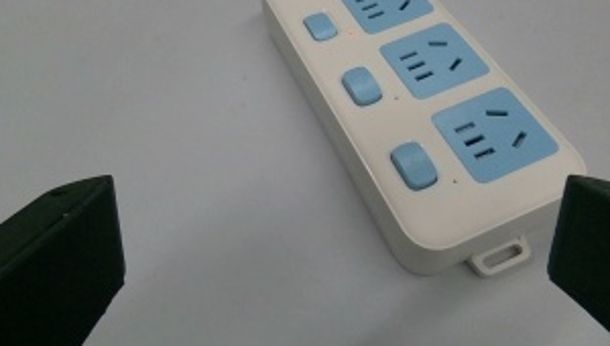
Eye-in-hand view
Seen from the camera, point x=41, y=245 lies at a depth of 67 millimetres.
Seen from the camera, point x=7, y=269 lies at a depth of 61 millimetres.
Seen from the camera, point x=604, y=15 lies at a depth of 226 millimetres.
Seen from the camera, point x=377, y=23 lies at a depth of 198 millimetres.
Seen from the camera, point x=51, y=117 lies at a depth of 227 millimetres.
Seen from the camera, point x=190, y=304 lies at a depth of 170 millimetres.
